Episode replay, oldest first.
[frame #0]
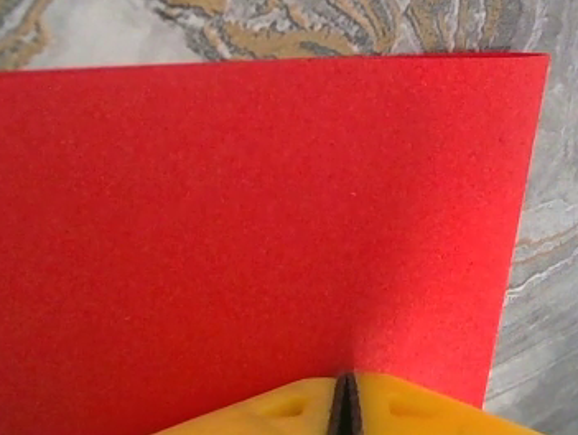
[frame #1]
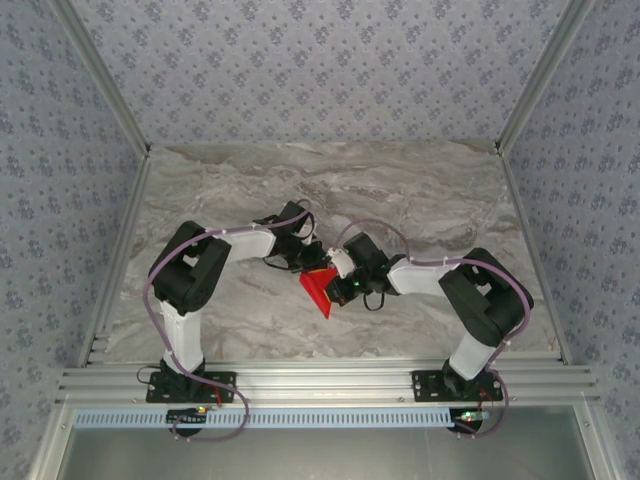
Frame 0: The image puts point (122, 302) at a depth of 7.0 centimetres.
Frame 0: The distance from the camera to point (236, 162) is 7.1 centimetres.
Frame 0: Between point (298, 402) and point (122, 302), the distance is 2.6 centimetres.
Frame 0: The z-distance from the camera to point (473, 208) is 9.6 centimetres.
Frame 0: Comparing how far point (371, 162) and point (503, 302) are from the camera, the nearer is point (371, 162).
